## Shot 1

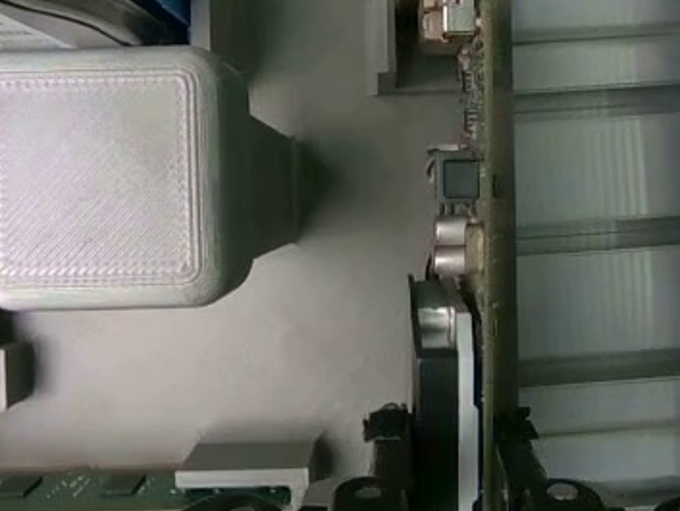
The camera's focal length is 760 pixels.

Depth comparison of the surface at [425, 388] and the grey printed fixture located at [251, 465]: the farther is the grey printed fixture located at [251, 465].
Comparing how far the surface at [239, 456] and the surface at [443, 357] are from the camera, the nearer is the surface at [443, 357].
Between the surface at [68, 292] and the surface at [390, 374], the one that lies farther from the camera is the surface at [390, 374].
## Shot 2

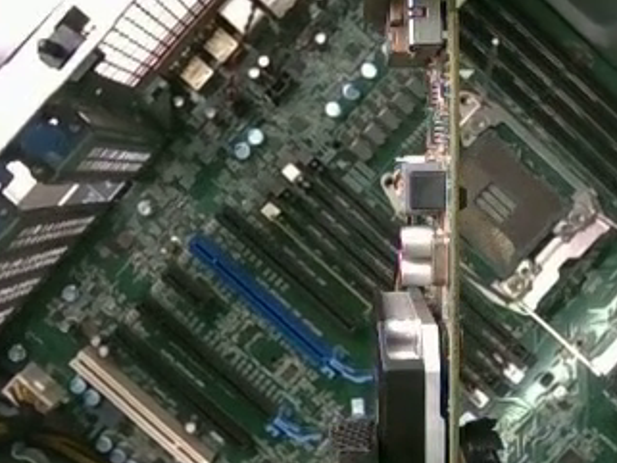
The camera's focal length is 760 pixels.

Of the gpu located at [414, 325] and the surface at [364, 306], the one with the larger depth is the surface at [364, 306].
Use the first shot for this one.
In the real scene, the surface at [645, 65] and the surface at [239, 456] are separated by sixteen centimetres, point to point.
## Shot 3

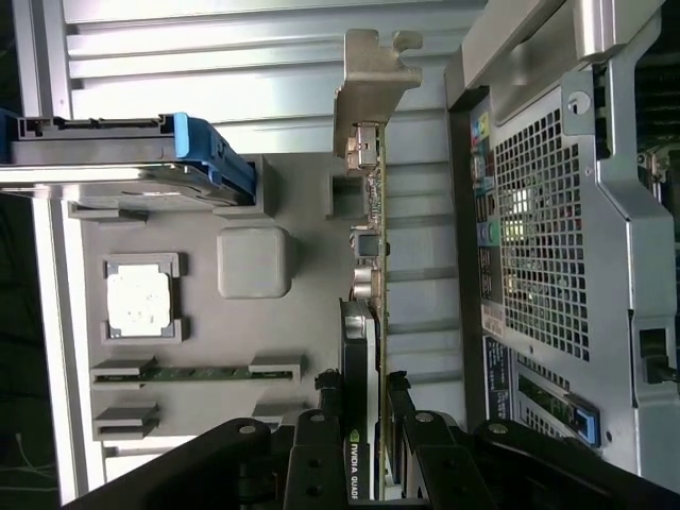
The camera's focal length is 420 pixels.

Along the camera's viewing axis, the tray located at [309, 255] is thirty-one centimetres out.
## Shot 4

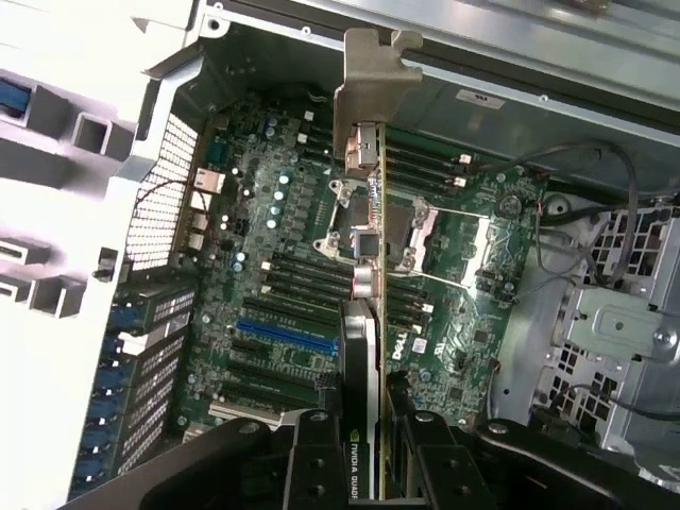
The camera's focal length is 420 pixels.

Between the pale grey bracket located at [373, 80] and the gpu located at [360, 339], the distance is eight centimetres.
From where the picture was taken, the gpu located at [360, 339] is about fourteen centimetres away.
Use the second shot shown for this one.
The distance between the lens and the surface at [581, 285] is thirty-eight centimetres.
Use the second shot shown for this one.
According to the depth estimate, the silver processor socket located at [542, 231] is thirty-seven centimetres from the camera.
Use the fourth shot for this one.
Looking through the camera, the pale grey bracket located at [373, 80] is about twelve centimetres away.
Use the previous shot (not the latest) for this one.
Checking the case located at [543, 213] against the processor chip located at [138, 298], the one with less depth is the case.
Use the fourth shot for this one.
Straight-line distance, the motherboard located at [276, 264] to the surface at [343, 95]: twenty-six centimetres.
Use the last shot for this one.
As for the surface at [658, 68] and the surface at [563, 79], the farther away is the surface at [658, 68].
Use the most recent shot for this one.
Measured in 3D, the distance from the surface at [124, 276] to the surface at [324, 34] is eighteen centimetres.
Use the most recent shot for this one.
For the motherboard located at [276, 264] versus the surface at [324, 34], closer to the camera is the surface at [324, 34].
